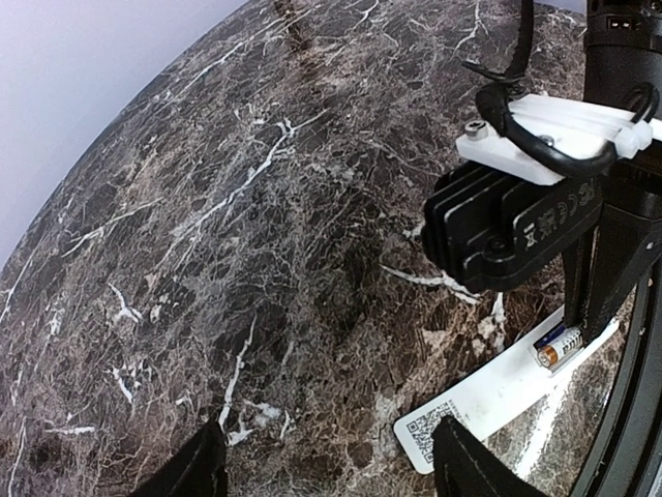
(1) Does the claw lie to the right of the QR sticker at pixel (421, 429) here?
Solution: No.
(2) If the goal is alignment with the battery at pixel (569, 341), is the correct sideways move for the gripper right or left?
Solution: right
